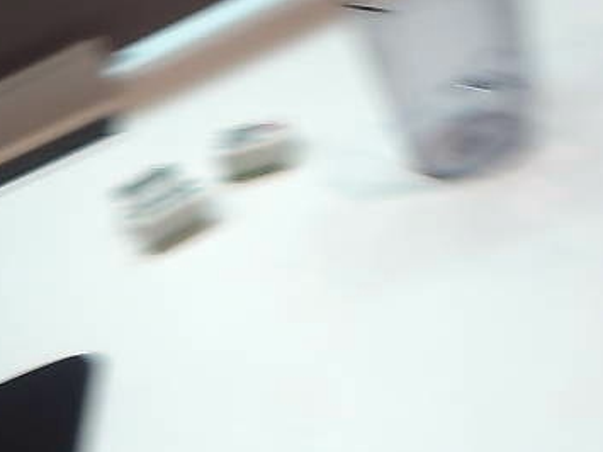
the spot at pixel (46, 430) z distance from camera:
0.361 m
the spot at pixel (50, 451) camera distance:
0.348 m
the spot at pixel (143, 357) vs the spot at pixel (556, 79) farther:
the spot at pixel (556, 79)
sensor-to-spot at pixel (235, 357) distance:
0.359 m
the spot at pixel (400, 306) distance to camera:
0.347 m
